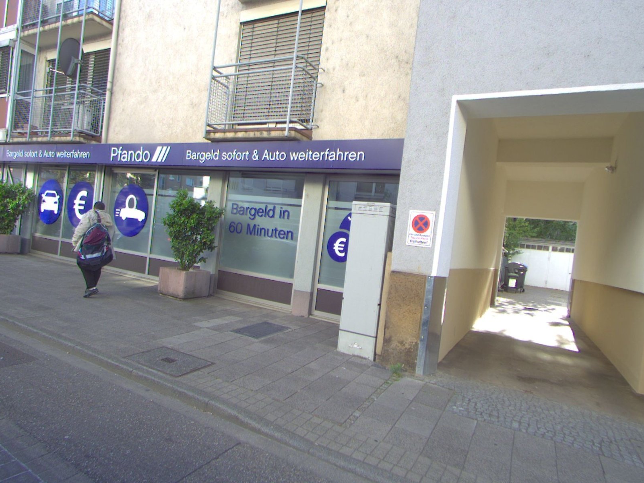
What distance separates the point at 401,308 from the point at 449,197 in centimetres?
136

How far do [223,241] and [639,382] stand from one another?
6.88 metres

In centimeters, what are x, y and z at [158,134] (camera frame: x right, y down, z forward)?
(-363, -228, 884)

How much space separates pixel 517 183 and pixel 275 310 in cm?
1031

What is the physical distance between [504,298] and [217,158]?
14225mm

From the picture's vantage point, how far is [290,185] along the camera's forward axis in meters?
9.33

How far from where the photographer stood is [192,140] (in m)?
8.36

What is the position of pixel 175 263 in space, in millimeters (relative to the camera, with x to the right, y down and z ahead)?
(-3139, 448, 8457)

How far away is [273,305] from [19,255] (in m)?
8.47

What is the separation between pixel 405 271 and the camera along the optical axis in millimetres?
4710

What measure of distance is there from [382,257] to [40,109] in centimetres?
1124

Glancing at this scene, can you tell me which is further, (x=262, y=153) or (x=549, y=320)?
(x=549, y=320)

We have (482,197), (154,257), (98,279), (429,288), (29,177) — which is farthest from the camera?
(29,177)

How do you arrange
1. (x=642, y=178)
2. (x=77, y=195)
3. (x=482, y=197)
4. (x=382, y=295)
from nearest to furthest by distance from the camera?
(x=382, y=295) → (x=642, y=178) → (x=482, y=197) → (x=77, y=195)

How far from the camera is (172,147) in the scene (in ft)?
25.9

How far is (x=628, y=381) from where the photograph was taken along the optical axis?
5422mm

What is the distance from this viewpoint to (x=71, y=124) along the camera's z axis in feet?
30.7

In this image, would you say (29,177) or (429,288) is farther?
(29,177)

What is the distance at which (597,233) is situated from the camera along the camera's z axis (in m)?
9.22

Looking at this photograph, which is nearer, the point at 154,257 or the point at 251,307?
the point at 251,307

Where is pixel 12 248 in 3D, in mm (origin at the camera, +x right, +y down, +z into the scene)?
(-8417, 189, 10674)

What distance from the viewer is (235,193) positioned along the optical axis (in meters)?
8.21

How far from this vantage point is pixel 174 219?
695 cm
